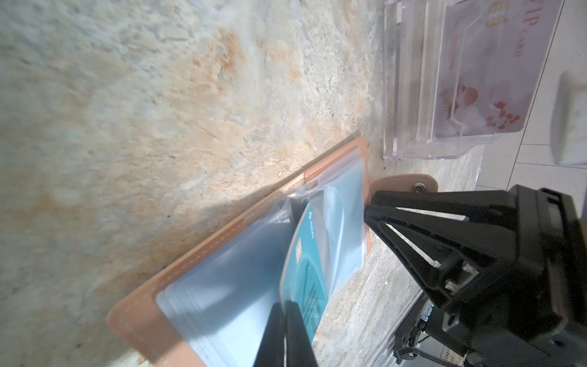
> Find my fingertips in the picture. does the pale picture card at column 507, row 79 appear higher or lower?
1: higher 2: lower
1
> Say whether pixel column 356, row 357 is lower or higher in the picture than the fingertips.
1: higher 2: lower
2
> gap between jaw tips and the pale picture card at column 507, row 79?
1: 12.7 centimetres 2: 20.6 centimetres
2
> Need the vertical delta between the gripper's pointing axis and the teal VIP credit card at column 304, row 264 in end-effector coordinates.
0.6 centimetres up
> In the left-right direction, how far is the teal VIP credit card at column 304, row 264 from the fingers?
1.1 centimetres right
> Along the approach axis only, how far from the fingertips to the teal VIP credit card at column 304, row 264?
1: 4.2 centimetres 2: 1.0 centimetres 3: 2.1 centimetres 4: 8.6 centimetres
3
